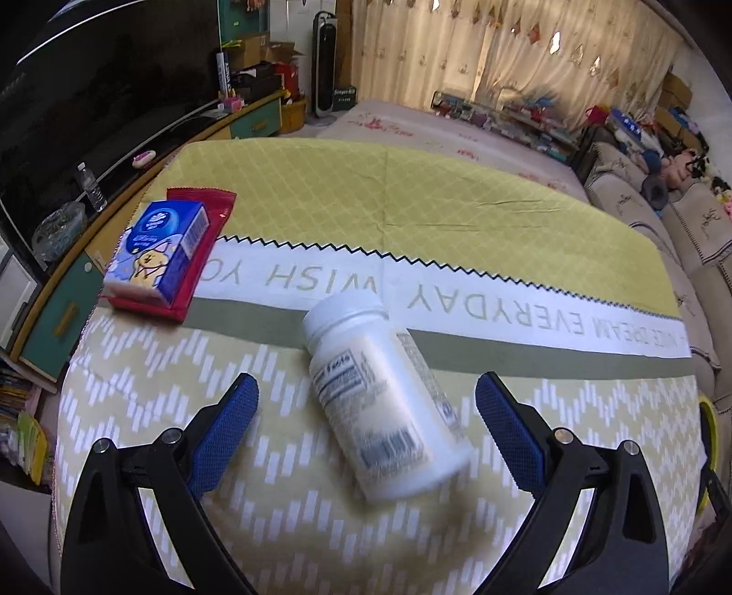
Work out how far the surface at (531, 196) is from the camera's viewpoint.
Roughly 19.4 centimeters.
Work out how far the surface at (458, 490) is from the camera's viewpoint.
Roughly 10.3 centimeters.
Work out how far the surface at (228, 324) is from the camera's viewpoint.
Roughly 13.9 centimeters.
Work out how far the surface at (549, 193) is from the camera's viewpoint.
Roughly 19.8 centimeters.
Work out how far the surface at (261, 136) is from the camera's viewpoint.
Roughly 147.0 centimeters.
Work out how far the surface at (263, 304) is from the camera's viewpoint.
Roughly 14.7 centimeters.
